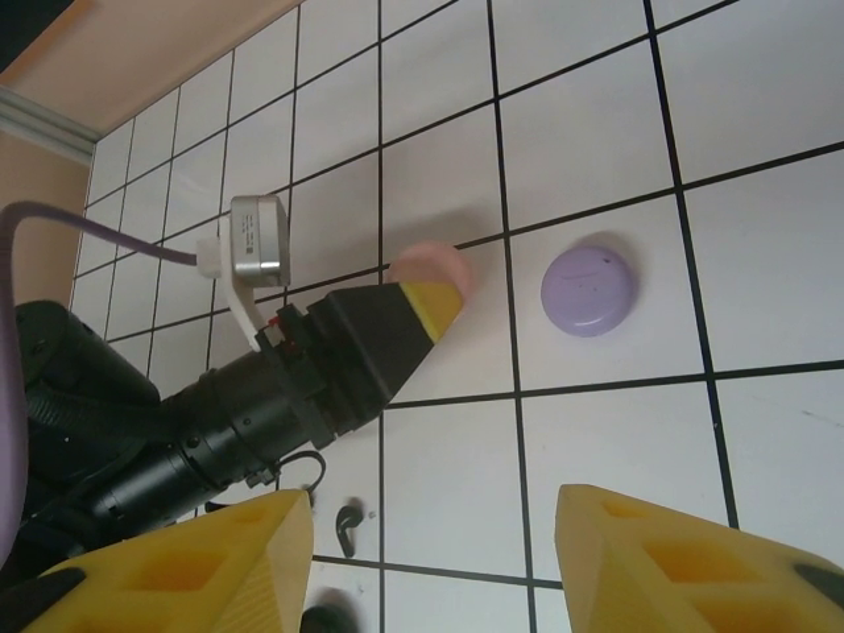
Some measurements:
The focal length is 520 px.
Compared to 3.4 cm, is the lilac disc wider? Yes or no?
Yes
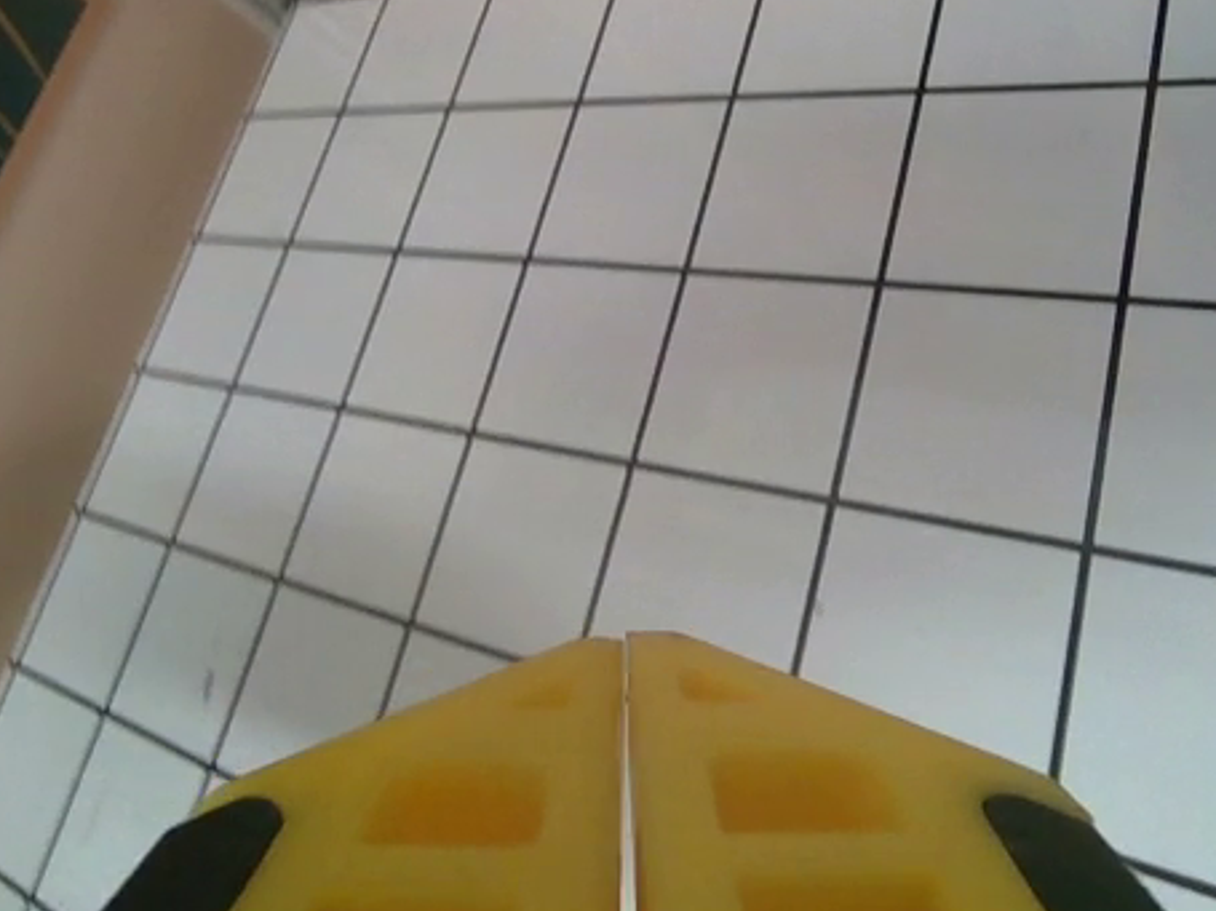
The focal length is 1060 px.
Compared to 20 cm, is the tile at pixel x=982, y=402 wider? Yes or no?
No
